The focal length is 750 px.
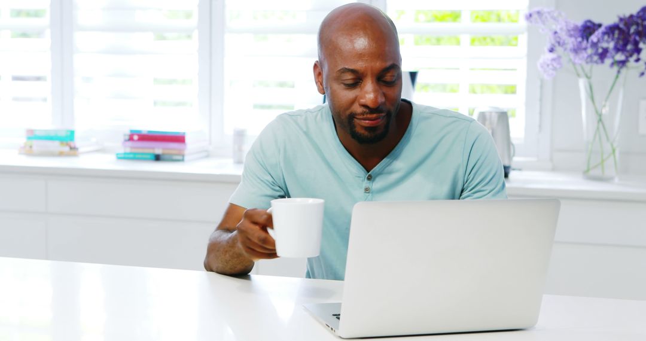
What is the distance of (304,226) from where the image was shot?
3.42 ft

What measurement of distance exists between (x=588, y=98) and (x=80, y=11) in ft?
6.81

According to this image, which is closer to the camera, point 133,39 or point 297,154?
point 297,154

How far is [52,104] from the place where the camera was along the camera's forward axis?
10.6 feet

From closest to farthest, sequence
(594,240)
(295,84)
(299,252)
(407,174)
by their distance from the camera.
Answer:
(299,252) → (407,174) → (594,240) → (295,84)

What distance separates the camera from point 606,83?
8.52 ft

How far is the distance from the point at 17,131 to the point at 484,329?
279 cm

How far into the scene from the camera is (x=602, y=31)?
242cm

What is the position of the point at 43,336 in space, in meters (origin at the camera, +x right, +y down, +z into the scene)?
(-0.38, 0.22, 1.01)

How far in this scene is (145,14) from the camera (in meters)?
3.13

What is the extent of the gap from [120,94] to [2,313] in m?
2.14

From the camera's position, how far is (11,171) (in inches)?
107

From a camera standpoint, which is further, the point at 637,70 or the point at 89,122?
the point at 89,122

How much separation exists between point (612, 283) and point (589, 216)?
22 cm

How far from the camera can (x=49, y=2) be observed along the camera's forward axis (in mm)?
3191

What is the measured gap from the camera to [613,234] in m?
2.29

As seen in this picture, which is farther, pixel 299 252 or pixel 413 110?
pixel 413 110

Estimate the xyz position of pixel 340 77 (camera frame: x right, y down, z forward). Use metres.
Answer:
(0.03, -0.18, 1.45)

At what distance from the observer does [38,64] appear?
3.23m

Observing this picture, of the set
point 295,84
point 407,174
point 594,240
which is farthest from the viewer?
point 295,84

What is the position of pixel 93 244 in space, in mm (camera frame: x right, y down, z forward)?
(-825, 265, 2693)

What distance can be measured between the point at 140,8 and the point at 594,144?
6.11 feet

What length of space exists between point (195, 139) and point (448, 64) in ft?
3.39
